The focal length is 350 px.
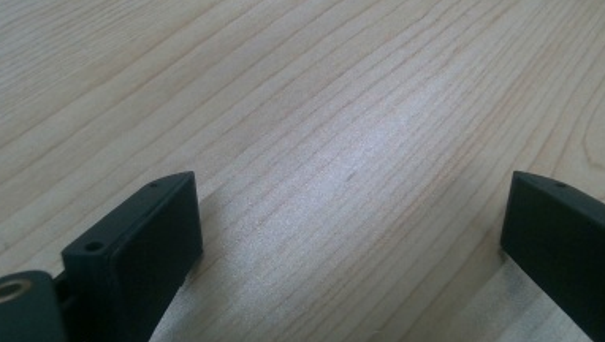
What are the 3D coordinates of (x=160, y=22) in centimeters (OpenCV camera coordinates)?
(-5.3, -5.6, 13.0)

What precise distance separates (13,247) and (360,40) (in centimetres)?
13.1

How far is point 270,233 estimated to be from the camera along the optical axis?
0.11m

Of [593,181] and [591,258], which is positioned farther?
[593,181]

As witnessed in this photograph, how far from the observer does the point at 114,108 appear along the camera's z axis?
0.12 metres

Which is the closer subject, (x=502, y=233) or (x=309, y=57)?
(x=502, y=233)

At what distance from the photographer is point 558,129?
116 mm

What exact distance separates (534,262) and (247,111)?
0.307 ft

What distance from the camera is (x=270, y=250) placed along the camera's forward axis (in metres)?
0.10

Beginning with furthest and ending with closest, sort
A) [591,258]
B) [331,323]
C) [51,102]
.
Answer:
[51,102] → [331,323] → [591,258]

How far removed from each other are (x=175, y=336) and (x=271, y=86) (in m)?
0.08

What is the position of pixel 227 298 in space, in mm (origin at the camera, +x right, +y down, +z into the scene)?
(-21, 37, 100)

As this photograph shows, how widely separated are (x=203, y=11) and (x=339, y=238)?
9.9cm

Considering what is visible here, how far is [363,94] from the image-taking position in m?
0.12

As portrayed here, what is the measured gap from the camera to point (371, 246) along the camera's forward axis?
0.341 ft

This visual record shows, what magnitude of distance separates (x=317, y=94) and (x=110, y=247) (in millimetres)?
83

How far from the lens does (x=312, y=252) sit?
10.4 cm

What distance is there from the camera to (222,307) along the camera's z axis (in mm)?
99

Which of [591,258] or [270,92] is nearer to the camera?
[591,258]

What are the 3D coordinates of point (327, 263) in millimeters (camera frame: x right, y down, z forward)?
(7, 28, 103)

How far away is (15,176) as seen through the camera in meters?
0.11

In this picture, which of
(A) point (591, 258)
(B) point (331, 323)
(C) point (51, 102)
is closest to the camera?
(A) point (591, 258)
